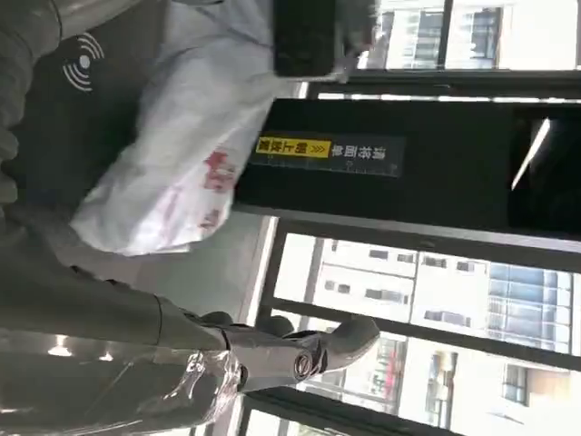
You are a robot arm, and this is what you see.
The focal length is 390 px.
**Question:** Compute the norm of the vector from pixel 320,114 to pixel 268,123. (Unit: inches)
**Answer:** 3 inches

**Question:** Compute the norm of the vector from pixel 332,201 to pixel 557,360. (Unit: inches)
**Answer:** 102 inches

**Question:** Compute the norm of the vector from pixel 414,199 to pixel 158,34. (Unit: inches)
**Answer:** 14 inches

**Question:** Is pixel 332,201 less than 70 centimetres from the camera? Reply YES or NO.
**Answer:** YES

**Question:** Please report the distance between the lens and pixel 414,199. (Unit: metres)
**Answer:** 0.42 metres

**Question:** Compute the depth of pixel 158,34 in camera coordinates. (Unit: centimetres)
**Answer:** 47 centimetres

